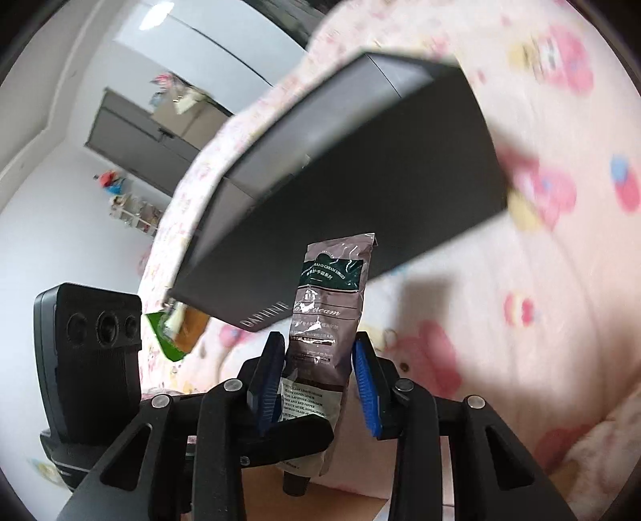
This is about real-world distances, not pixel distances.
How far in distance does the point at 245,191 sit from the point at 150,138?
2.787m

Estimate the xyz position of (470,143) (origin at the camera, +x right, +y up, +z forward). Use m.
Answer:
(0.086, 0.074, 0.107)

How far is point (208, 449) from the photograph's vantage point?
48mm

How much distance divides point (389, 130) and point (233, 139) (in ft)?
2.389

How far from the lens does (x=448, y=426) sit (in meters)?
0.063

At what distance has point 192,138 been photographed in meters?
2.076

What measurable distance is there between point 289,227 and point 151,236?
2.833 metres

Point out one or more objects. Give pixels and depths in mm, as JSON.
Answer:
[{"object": "tube", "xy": [329, 305], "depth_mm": 116}]

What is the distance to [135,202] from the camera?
2.196m

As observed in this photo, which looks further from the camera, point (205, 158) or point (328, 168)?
point (205, 158)

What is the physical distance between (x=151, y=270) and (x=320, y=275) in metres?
0.866

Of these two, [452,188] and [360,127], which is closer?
[360,127]

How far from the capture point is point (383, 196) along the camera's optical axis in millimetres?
139

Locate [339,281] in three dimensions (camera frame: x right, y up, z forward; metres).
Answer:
(0.010, -0.004, 0.119)

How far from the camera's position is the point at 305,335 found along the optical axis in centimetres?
11.5

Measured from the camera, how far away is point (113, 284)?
1799 mm

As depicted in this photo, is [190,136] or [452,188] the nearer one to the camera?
[452,188]

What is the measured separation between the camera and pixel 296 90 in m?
0.505
